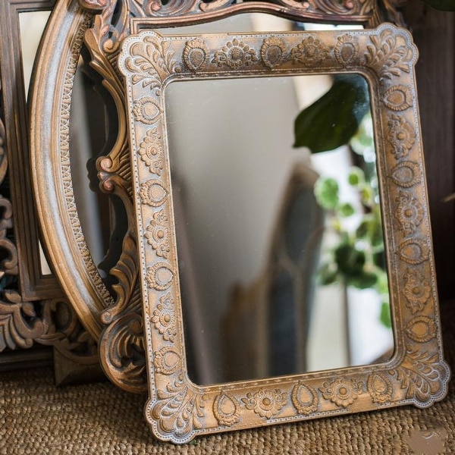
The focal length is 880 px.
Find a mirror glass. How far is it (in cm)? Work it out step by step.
Pixel: (274, 232)
Opposite edges: (237, 80), (305, 371)
Size in pixels = √((305 - 237)² + (371 - 80)²) = 299 px
Physical size ≈ 25.3 cm
Depth = focal length × physical size / size in pixels = 880 × 25.3 / 299 = 74.5 cm
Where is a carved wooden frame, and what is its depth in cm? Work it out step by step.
Pixel: (398, 209)
Opposite edges: (274, 33), (301, 418)
Size in pixels = √((301 - 274)² + (418 - 33)²) = 386 px
Physical size ≈ 32.2 cm
Depth = focal length × physical size / size in pixels = 880 × 32.2 / 386 = 73.4 cm
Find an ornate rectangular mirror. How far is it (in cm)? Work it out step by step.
Pixel: (286, 240)
Opposite edges: (249, 34), (289, 419)
Size in pixels = √((289 - 249)² + (419 - 34)²) = 387 px
Physical size ≈ 32.4 cm
Depth = focal length × physical size / size in pixels = 880 × 32.4 / 387 = 73.7 cm
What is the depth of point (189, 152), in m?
0.729
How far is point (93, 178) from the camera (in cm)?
75.3
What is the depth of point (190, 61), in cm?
72.1
